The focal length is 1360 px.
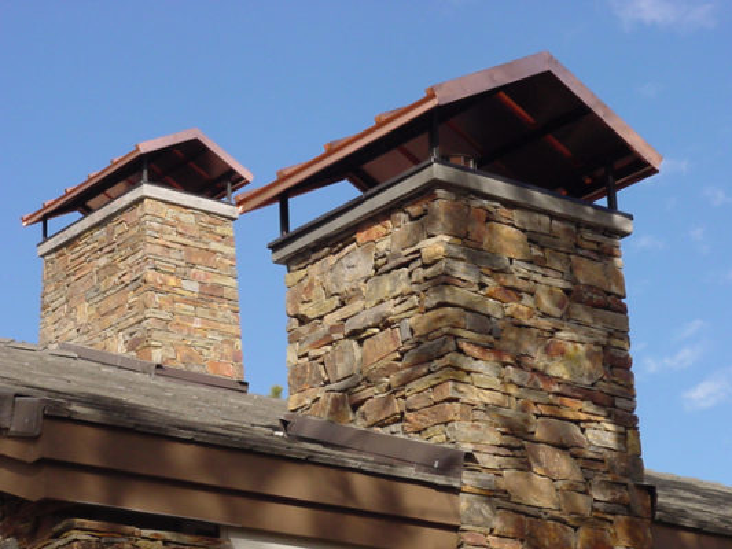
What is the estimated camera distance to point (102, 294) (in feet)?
48.9

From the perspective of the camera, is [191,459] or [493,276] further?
[493,276]

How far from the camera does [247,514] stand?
6.74 meters

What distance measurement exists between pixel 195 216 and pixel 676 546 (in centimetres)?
792

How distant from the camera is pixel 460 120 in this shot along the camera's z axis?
30.2 feet

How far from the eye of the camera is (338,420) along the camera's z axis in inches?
343

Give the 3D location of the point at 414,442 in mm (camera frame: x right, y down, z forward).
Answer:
(277, 971, 7838)

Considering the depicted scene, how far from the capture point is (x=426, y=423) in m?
8.08

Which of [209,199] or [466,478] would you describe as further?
[209,199]

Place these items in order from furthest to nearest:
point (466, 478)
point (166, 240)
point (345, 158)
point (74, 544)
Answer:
point (166, 240) > point (345, 158) > point (466, 478) > point (74, 544)

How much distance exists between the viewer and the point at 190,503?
6.54 meters

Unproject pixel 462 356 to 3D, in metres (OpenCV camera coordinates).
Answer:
(0.57, 0.49, 8.07)

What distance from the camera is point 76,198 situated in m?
15.5

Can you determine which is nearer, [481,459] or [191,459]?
[191,459]

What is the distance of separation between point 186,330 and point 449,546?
285 inches

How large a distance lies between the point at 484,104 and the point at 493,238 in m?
1.08

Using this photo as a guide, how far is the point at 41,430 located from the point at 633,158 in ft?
16.6

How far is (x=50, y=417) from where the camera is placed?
20.1 ft

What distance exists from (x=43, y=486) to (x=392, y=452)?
7.88 feet

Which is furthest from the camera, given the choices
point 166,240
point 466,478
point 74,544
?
point 166,240

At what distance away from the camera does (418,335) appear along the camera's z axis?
27.1ft

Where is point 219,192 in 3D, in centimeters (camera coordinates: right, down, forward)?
(-172, -95, 1588)

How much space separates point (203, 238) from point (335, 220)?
20.5 feet
